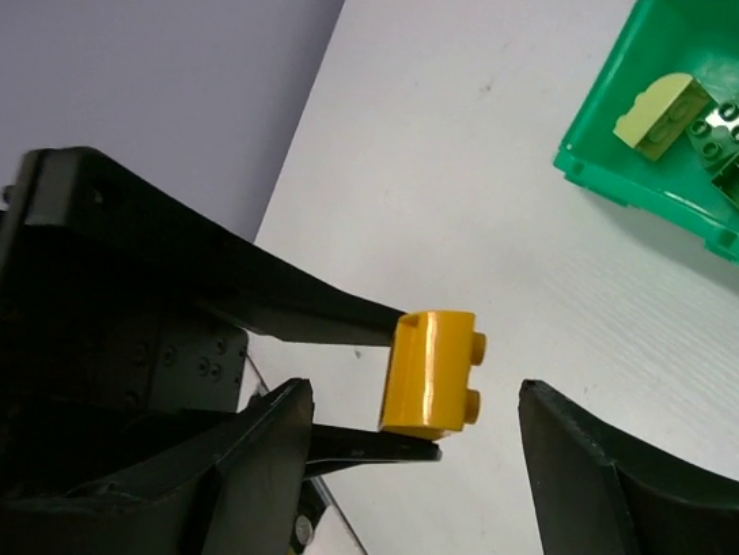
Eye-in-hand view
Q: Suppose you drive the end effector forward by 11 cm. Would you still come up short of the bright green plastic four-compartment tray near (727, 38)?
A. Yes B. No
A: A
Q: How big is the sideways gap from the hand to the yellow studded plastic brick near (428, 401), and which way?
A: right 0.4 cm
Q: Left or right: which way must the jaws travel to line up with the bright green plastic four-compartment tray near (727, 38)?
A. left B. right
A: B
